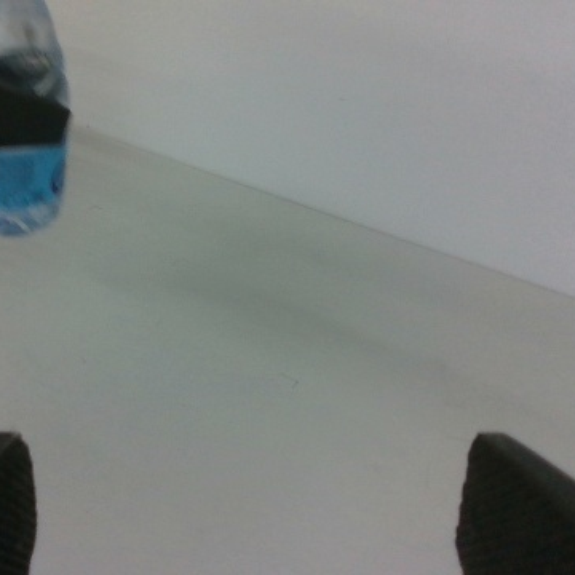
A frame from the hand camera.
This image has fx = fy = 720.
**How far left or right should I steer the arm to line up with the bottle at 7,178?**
Left by 4.2 in.

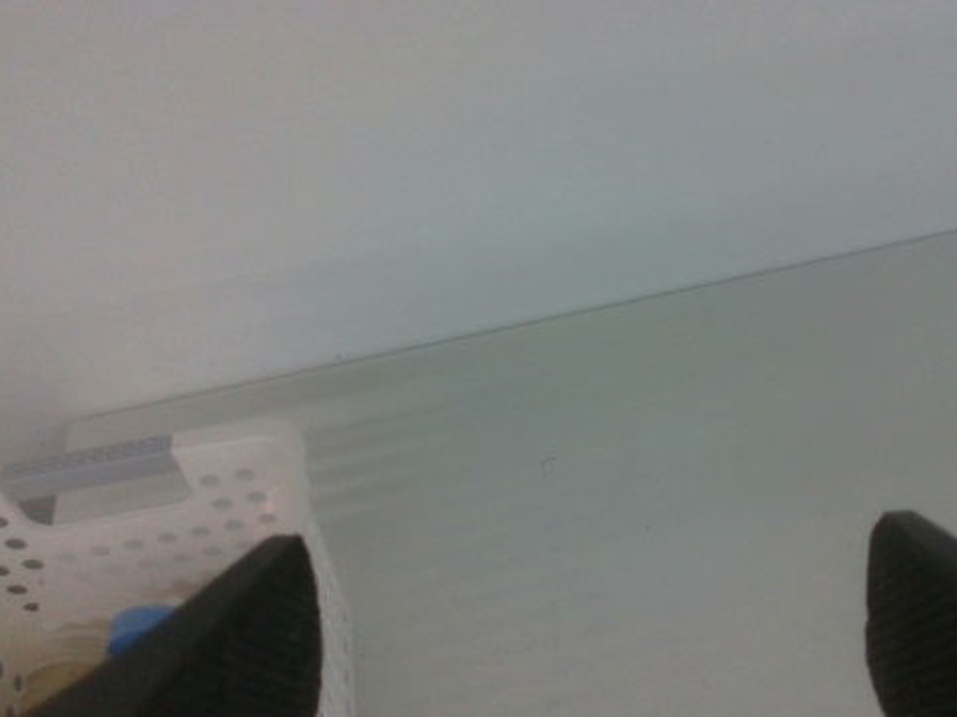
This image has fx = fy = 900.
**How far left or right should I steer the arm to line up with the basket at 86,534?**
Left by 8.8 in.

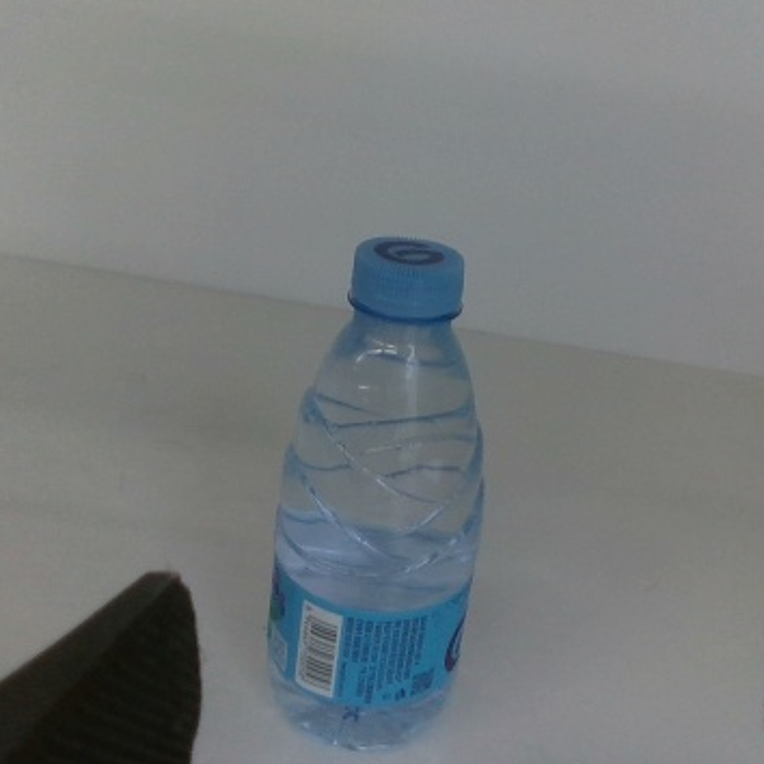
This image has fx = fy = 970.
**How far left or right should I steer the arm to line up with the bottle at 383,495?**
Left by 0.9 in.

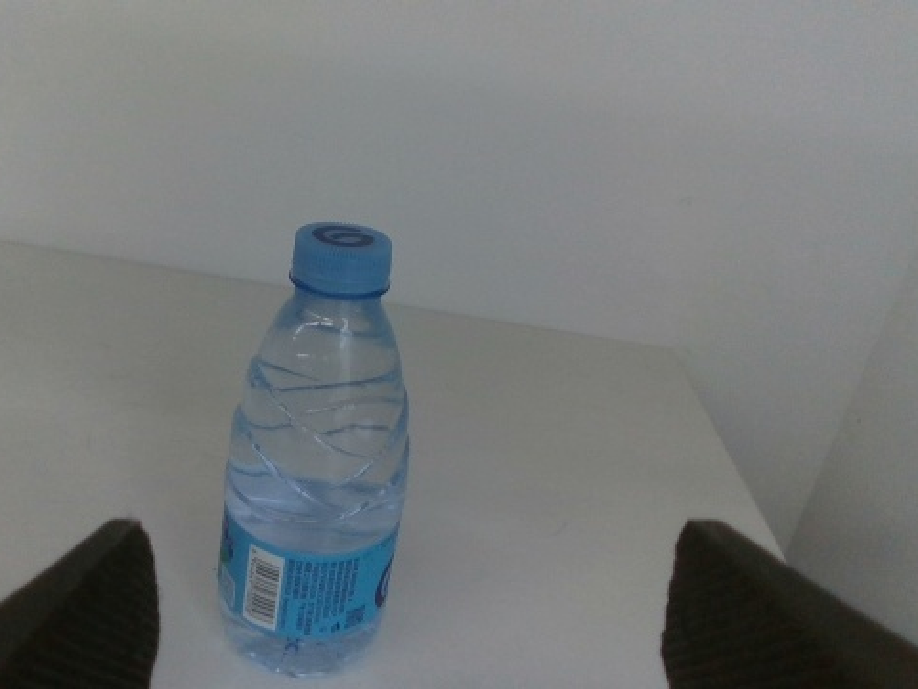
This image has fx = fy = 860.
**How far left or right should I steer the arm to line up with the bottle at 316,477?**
Left by 1.0 in.

